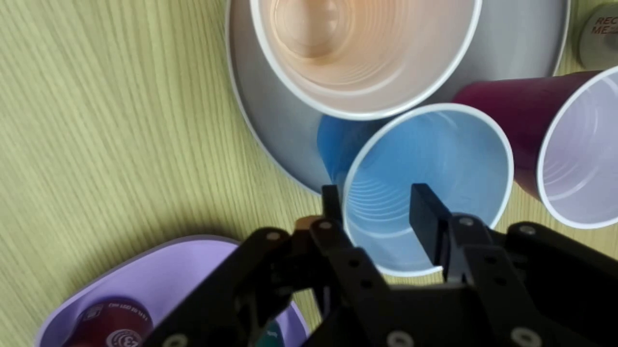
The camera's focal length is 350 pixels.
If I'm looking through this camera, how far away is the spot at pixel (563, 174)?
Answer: The camera is 10.0 in from the spot at pixel (563, 174).
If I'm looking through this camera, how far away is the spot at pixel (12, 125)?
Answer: The camera is 9.0 in from the spot at pixel (12, 125).
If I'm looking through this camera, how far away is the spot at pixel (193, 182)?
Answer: The camera is 10.6 in from the spot at pixel (193, 182).
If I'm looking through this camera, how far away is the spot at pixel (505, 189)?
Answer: The camera is 7.3 in from the spot at pixel (505, 189).
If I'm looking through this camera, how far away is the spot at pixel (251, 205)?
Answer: The camera is 11.3 in from the spot at pixel (251, 205).
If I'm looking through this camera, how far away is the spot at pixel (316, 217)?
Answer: The camera is 5.7 in from the spot at pixel (316, 217).
